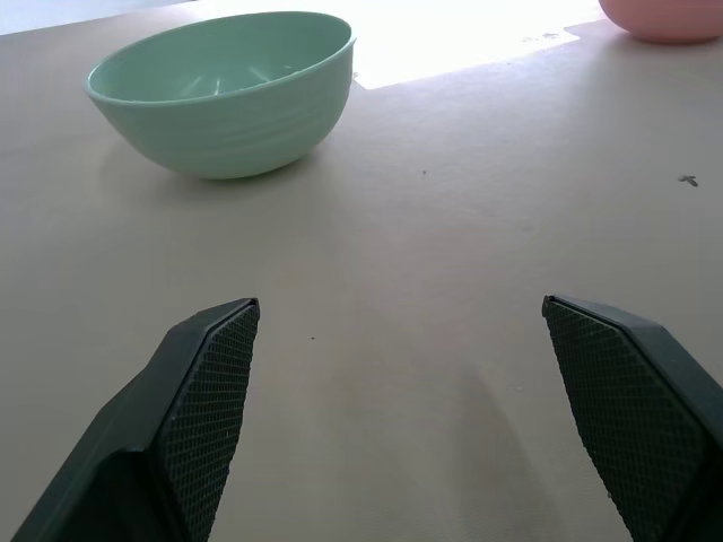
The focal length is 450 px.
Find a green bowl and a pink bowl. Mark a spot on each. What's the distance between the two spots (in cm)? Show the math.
Green bowl: at (232, 96), depth ≈ 17.1 cm
Pink bowl: at (669, 22), depth ≈ 28.5 cm
Difference in the image plane ≈ 26.6 cm
Depth difference = 28.5 − 17.1 = 11.4 cm
Total distance = √(difference in the image plane² + depth difference²) = √(26.6² + 11.4²) = 28.9 cm
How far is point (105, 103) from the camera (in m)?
0.18
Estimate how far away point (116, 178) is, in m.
0.25
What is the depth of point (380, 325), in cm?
14.8
